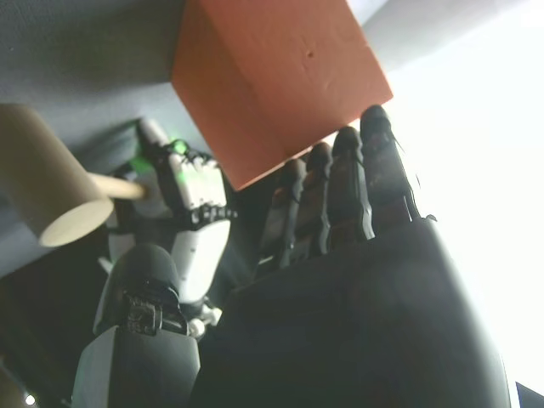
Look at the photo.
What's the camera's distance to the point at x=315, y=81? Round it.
Approx. 0.17 m.
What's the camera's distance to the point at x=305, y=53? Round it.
Approx. 0.17 m.
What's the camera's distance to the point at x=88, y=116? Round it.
Approx. 0.21 m.
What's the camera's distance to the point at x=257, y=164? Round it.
Approx. 0.19 m.
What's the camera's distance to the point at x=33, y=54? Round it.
Approx. 0.13 m.
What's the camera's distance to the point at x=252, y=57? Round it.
Approx. 0.16 m.
